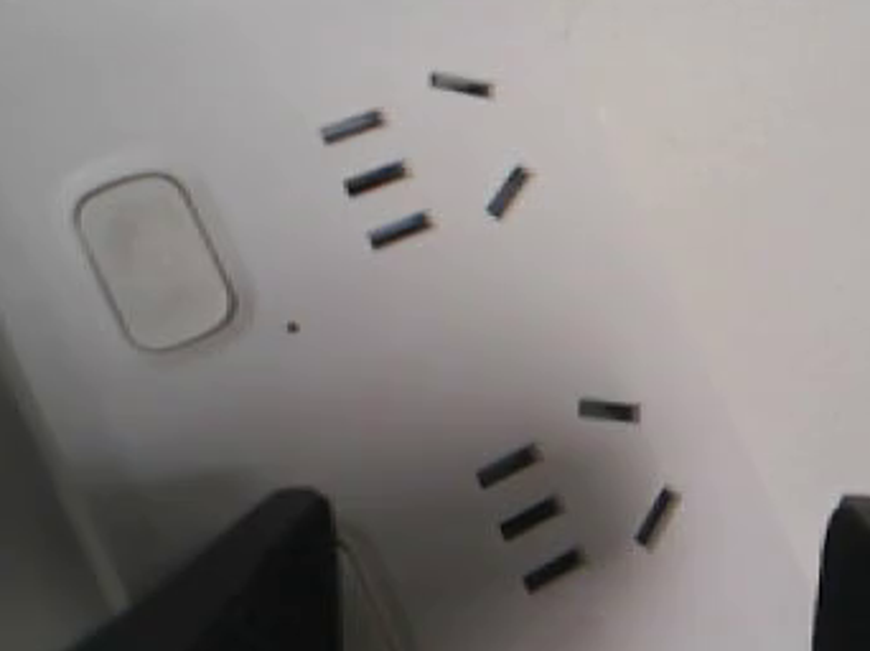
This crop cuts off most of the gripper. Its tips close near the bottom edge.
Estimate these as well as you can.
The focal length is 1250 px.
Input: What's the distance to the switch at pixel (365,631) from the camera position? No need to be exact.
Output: 13cm
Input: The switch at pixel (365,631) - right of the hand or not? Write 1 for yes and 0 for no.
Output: 0
